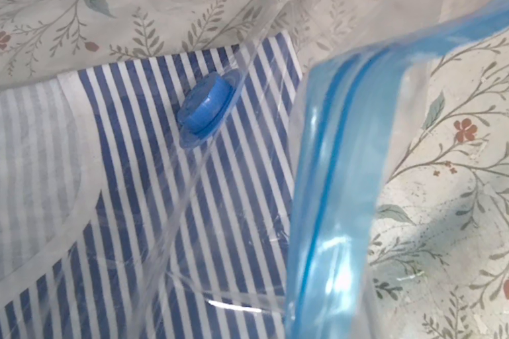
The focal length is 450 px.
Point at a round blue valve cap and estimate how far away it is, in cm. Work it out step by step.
Position in the image: (210, 97)
Endpoints: (189, 132), (222, 76)
Size in pixels = sqrt((222 - 189)^2 + (132 - 76)^2) = 65 px
True size ≈ 3.9 cm
Depth = focal length * true size / size in pixels = 450 * 3.9 / 65 = 27.0 cm
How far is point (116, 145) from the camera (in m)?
0.280
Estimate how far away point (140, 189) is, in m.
0.272
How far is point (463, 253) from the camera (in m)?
0.263
